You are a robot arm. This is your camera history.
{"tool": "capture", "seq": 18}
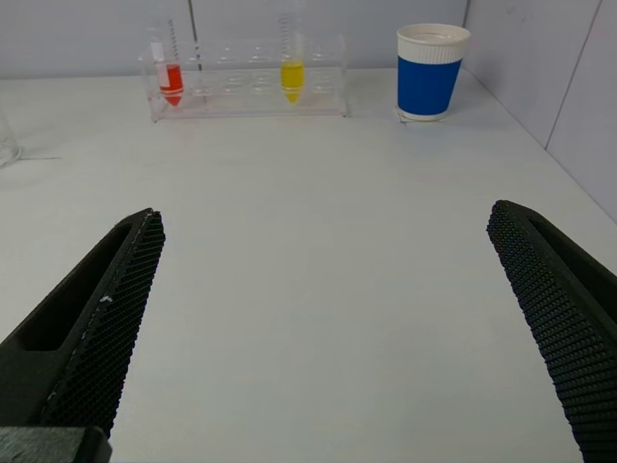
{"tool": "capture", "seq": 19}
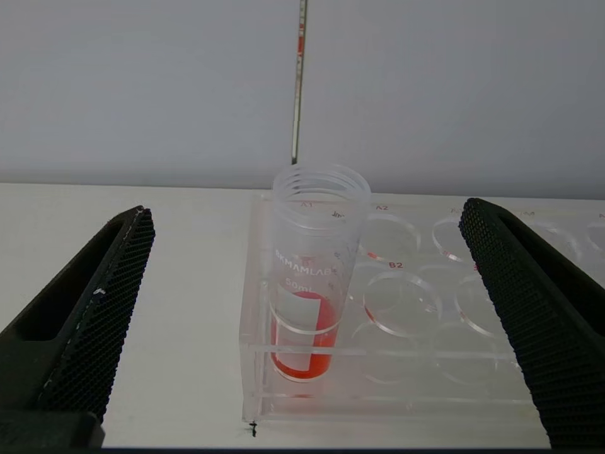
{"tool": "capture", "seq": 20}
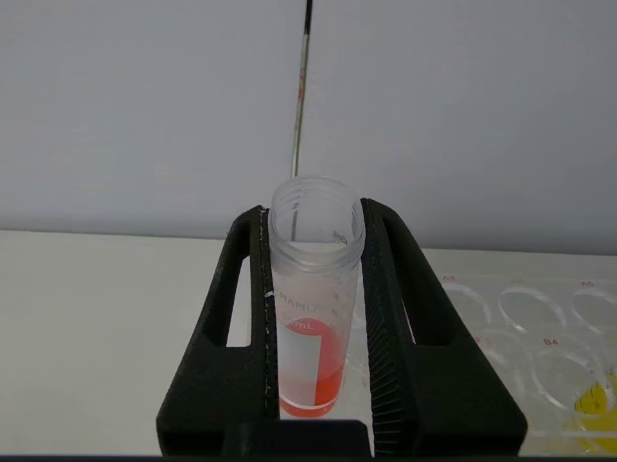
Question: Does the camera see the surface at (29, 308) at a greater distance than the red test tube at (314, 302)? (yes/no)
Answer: yes

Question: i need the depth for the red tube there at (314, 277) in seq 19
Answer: approximately 14.4 cm

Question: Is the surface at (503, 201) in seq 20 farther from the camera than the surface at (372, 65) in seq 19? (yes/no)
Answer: yes

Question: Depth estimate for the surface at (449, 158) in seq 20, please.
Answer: approximately 30.6 cm

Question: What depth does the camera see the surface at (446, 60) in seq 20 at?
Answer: approximately 26.1 cm

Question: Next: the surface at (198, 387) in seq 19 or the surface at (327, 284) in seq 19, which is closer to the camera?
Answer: the surface at (327, 284) in seq 19

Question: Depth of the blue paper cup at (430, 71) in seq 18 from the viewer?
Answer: approximately 46.6 cm

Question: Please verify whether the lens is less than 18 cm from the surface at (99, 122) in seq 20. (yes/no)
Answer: no

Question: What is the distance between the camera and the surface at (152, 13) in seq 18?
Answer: approximately 62.0 cm

